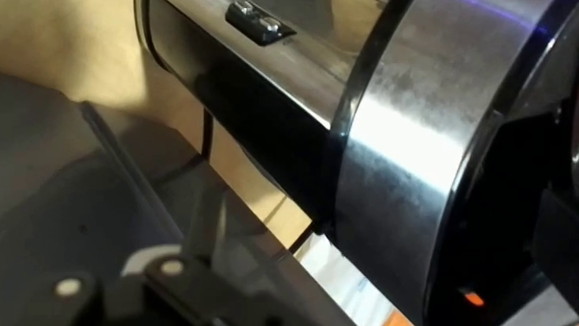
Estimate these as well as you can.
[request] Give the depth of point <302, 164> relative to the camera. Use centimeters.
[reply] 27 centimeters
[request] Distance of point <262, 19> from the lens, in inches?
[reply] 12 inches
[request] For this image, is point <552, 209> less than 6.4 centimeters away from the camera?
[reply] No
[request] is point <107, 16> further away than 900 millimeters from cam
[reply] No
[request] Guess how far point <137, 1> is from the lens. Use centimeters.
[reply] 41 centimeters
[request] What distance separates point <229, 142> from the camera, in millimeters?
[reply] 524 millimeters
